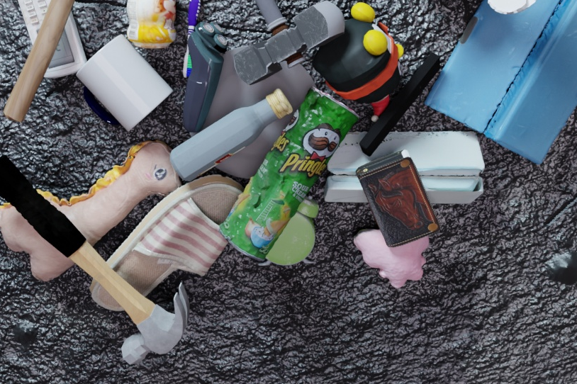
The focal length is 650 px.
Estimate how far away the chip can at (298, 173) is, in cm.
81.6
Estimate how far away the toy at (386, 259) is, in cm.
87.2
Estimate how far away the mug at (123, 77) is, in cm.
84.0
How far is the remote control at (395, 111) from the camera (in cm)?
82.0
